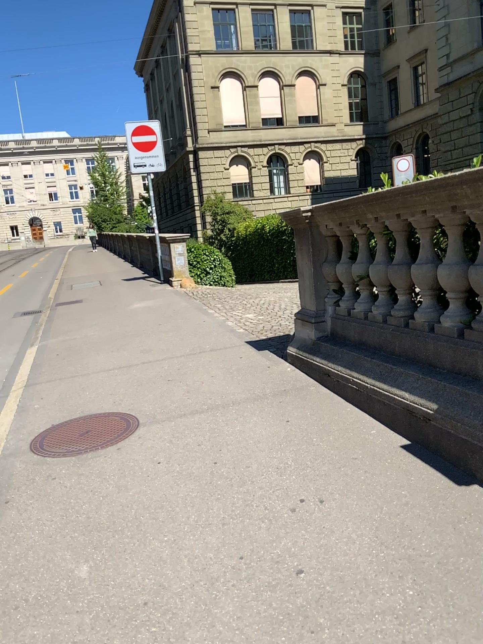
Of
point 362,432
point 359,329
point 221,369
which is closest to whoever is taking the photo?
point 362,432

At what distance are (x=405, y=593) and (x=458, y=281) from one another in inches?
65.5

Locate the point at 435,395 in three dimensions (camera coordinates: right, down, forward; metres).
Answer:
(1.04, 0.40, 2.89)

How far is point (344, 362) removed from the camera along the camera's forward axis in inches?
152

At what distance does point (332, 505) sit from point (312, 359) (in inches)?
73.6

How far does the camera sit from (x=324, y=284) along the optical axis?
176 inches

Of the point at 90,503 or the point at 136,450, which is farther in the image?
the point at 136,450

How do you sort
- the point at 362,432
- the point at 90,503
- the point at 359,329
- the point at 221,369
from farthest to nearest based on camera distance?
1. the point at 221,369
2. the point at 359,329
3. the point at 362,432
4. the point at 90,503

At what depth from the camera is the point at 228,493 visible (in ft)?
8.94

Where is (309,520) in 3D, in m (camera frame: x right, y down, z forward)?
(0.30, 0.90, 2.41)

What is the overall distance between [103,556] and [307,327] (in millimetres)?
2818

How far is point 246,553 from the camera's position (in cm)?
222

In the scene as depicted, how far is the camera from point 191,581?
82.2 inches

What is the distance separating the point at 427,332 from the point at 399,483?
0.99 meters

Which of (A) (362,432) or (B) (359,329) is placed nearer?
(A) (362,432)

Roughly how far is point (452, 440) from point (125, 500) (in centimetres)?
170

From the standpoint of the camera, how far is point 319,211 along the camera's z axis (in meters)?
4.20

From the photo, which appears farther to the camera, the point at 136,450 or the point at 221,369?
the point at 221,369

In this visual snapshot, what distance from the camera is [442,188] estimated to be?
2746 mm

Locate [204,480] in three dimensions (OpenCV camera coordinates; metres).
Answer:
(-0.21, 0.87, 2.89)

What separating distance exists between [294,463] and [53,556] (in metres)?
1.30

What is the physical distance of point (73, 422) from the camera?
3.87 metres

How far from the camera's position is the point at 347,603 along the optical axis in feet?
6.17
